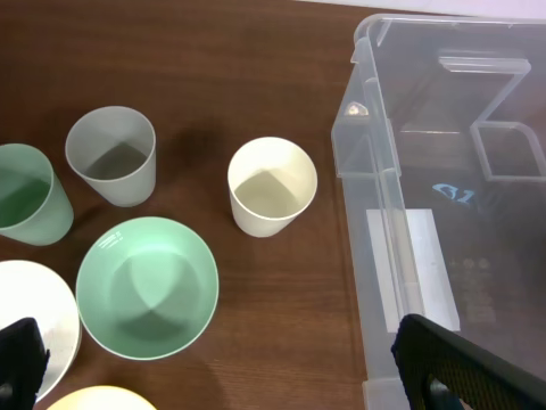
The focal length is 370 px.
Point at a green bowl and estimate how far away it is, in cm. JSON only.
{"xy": [148, 271], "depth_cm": 36.0}
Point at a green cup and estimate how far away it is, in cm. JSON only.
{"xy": [14, 201], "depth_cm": 35.9}
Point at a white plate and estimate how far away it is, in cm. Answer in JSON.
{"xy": [11, 290], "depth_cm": 32.8}
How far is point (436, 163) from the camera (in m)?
0.42
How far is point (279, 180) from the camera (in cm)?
37.6
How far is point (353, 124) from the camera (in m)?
0.35
